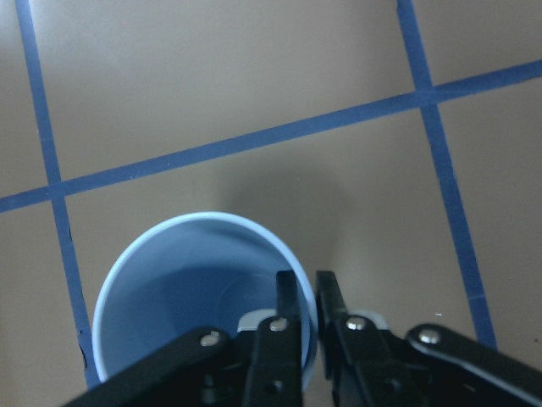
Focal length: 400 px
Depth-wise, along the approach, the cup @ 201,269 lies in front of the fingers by 3.9cm.
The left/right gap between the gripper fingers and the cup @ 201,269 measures 5.0cm to the left.
